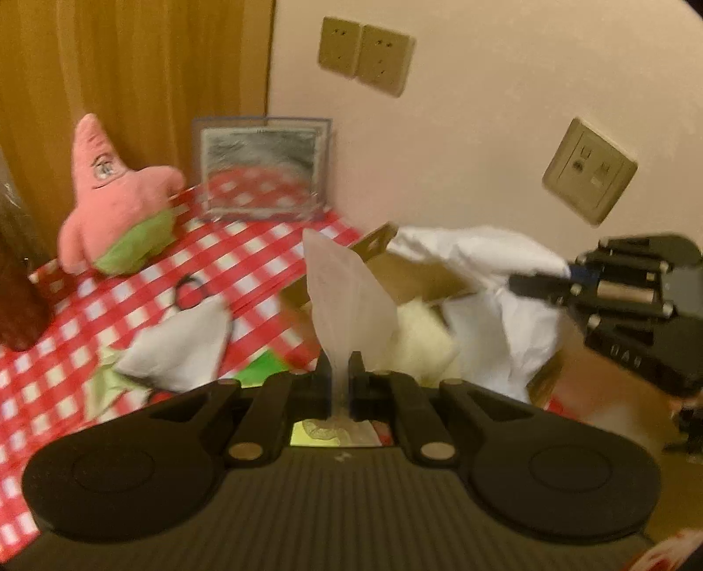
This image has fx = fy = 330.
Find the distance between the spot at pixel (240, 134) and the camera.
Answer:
roughly 45.3 centimeters
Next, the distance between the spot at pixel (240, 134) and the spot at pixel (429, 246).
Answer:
roughly 38.1 centimeters
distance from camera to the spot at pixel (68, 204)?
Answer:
roughly 39.5 centimeters
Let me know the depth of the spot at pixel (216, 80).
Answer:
roughly 47.2 centimeters
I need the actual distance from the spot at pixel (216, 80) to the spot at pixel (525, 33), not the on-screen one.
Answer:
roughly 49.1 centimeters
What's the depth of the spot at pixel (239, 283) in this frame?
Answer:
roughly 45.9 centimeters
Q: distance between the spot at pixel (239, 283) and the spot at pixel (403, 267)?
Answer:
roughly 25.0 centimeters
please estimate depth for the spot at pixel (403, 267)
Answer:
roughly 50.7 centimeters
